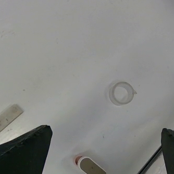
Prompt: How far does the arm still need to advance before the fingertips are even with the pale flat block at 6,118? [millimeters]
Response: 132 millimeters

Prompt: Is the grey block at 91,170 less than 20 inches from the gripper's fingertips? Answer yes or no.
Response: yes

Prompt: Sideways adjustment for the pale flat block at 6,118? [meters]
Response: left: 0.184 meters

